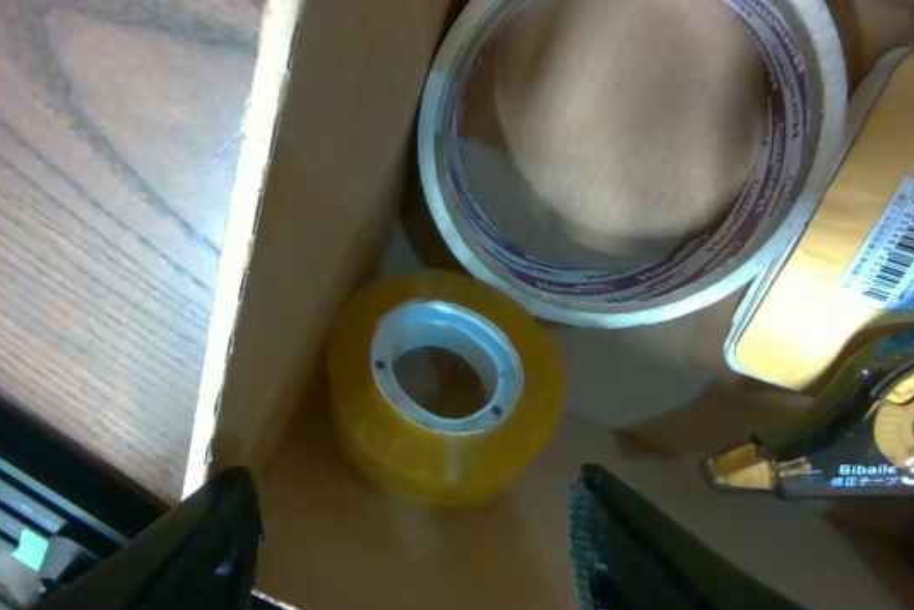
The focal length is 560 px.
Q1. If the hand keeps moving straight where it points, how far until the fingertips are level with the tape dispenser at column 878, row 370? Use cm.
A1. ~3.6cm.

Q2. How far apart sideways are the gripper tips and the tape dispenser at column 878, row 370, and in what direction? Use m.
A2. Right: 0.106m.

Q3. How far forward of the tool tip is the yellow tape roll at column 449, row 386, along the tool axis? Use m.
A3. ~0.057m.

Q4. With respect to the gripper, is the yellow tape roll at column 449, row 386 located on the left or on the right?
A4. Right.

